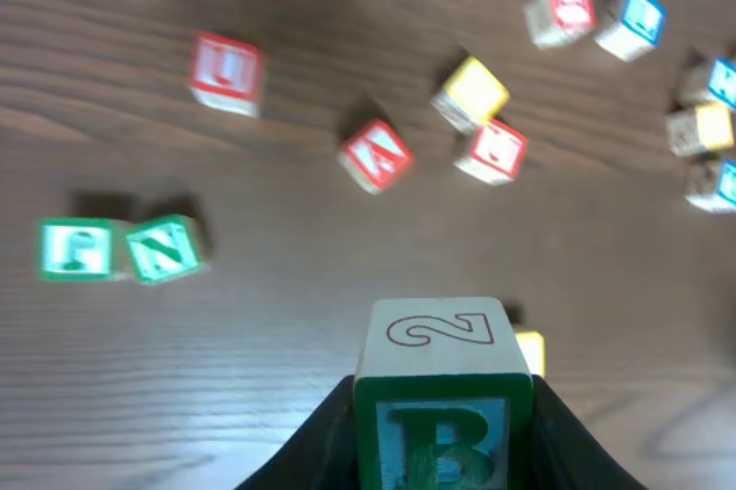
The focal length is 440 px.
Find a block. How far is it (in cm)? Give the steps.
Location: (445, 383)
Edge pixels: (355, 394), (532, 394)
Size in pixels = 532 − 355 = 177 px
Real size ≈ 3.0 cm
Depth = focal length × real size ÷ size in pixels = 440 × 3.0 ÷ 177 = 7.5 cm
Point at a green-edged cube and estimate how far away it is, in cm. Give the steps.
Location: (165, 251)
Edge pixels: (158, 220), (173, 279)
Size in pixels = √((173 − 158)² + (279 − 220)²) = 61 px
Real size ≈ 3.1 cm
Depth = focal length × real size ÷ size in pixels = 440 × 3.1 ÷ 61 = 22.4 cm
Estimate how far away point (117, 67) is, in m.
0.242
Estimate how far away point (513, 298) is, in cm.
32.0
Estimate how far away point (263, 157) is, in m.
0.266
